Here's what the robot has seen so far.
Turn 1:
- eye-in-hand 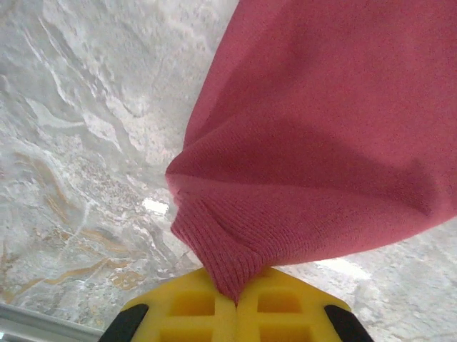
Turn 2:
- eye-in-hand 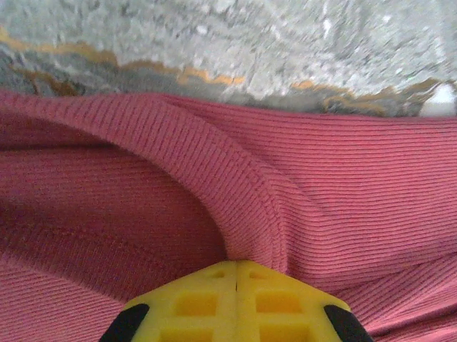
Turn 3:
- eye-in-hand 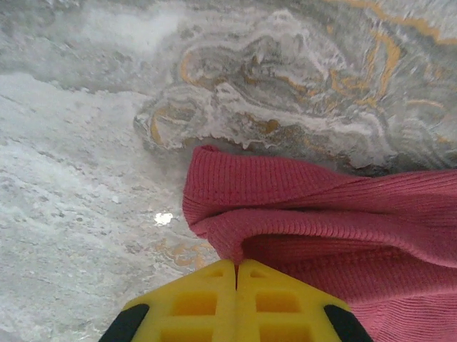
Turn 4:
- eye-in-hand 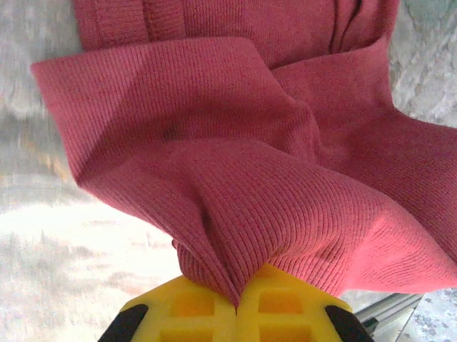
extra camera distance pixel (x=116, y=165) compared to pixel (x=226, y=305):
5.6 cm
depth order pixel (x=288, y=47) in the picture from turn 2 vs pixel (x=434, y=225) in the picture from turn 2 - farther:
Pixel (x=434, y=225) in the picture from turn 2
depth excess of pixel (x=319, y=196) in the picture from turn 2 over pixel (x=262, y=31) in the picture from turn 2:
2.1 cm
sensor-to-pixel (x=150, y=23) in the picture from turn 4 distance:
12.8 cm
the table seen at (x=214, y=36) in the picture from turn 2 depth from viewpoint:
7.7 cm
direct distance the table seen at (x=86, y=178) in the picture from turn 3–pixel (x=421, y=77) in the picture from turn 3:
13.9 cm
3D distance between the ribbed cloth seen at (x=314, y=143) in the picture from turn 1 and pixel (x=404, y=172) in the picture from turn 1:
6.3 cm
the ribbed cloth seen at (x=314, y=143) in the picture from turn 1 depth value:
17.7 cm
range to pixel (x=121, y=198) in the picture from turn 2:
8.2 cm
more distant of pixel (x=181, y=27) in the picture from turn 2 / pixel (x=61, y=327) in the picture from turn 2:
Pixel (x=61, y=327) in the picture from turn 2
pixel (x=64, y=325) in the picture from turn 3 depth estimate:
15.1 cm
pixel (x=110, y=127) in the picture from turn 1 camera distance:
18.1 cm
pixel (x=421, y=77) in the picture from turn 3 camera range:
10.2 cm
